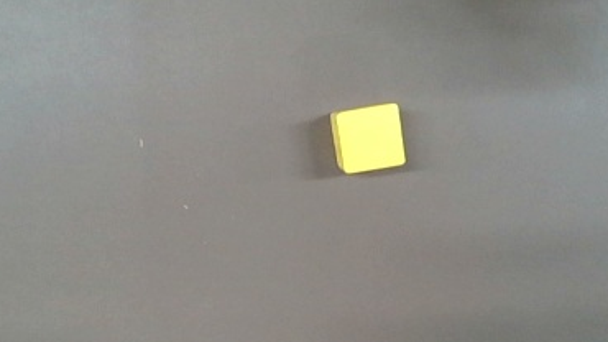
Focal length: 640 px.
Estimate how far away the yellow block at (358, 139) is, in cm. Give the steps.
Actual size: about 5.3 cm
Opposite edges: (334, 143), (400, 133)
Apparent size = sqrt((400 - 334)^2 + (143 - 133)^2) = 67 px
Depth = focal length * actual size / apparent size = 640 * 5.3 / 67 = 50.6 cm
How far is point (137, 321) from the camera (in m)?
0.594
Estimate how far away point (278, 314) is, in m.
0.590
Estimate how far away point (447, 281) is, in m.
0.581
